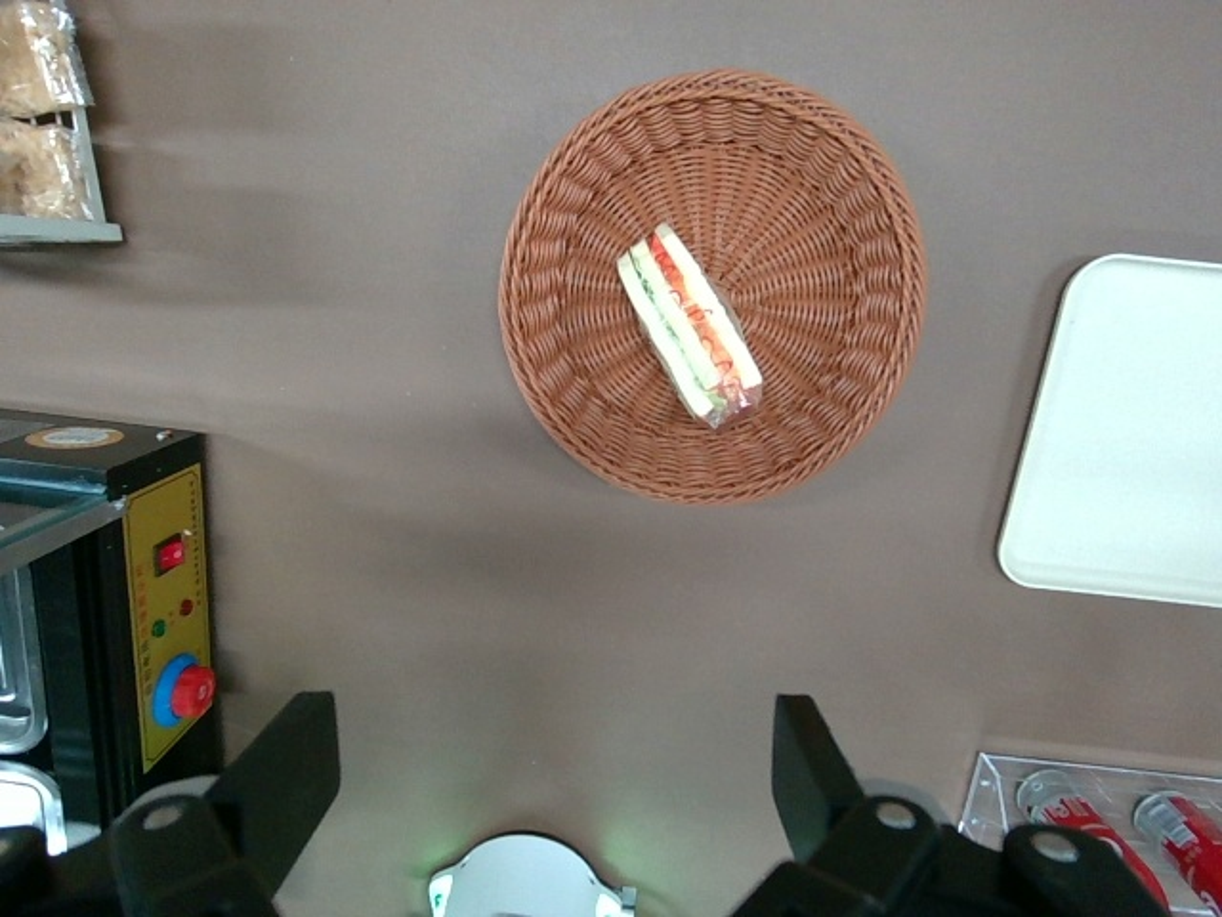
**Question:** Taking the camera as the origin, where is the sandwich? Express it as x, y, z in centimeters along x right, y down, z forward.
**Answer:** [4.8, -8.9, 48.2]

